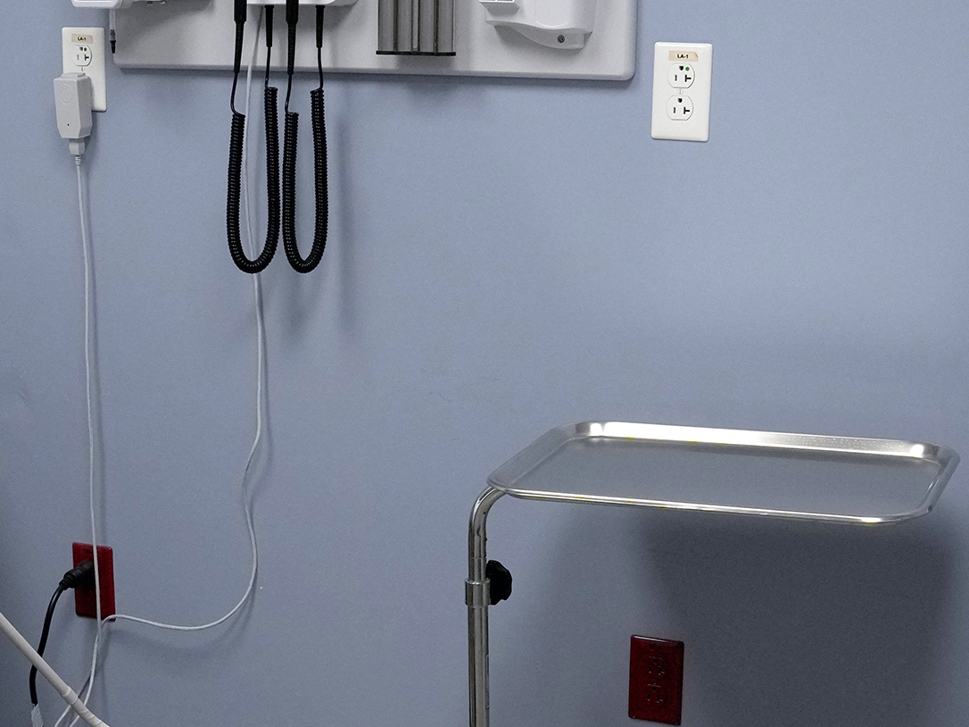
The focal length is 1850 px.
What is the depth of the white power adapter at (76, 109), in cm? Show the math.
Edges: (72, 74), (75, 154)
Physical size ≈ 10.7 cm
Apparent size = sqrt((75 - 72)^2 + (154 - 74)^2) = 80 px
Depth = focal length * physical size / apparent size = 1850 * 10.7 / 80 = 247.4 cm
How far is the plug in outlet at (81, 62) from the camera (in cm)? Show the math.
Edges: (93, 26), (94, 110)
Physical size ≈ 11.4 cm
Apparent size = sqrt((94 - 93)^2 + (110 - 26)^2) = 84 px
Depth = focal length * physical size / apparent size = 1850 * 11.4 / 84 = 251.1 cm
